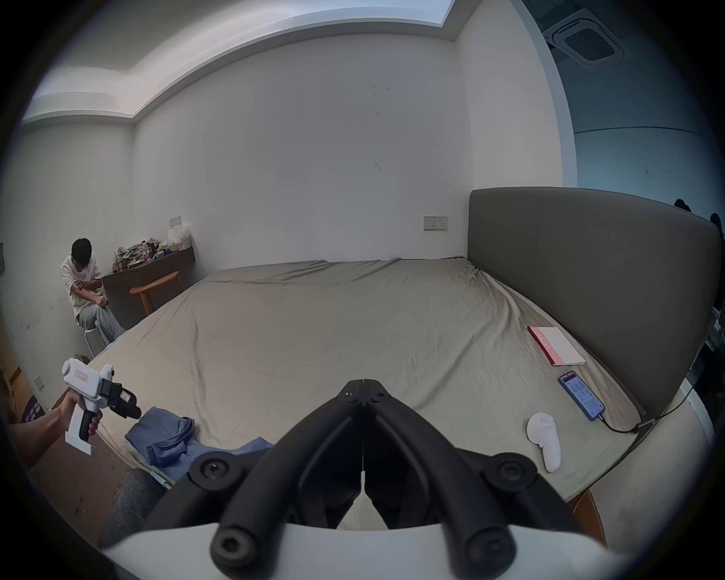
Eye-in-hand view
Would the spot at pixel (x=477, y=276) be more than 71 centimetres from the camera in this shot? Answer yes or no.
Yes
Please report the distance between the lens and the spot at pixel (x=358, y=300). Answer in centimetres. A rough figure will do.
Roughly 90 centimetres
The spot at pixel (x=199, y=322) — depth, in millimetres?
Roughly 755 millimetres
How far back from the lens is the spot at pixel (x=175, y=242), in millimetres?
Roughly 1308 millimetres
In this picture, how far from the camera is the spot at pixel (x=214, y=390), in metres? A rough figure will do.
Roughly 0.43 metres
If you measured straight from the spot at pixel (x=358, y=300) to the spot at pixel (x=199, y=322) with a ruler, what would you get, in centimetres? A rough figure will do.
Roughly 72 centimetres
